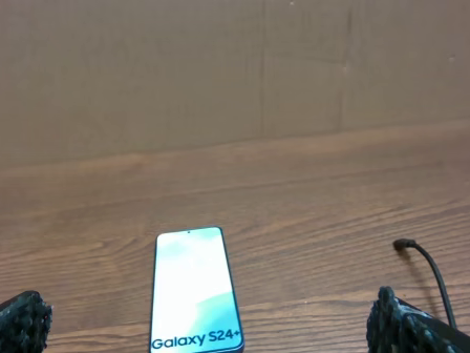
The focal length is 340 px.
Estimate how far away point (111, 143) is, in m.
0.607
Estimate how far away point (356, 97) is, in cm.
61.5
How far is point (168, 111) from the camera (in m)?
0.592
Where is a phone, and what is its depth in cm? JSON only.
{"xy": [196, 326], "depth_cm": 27.8}
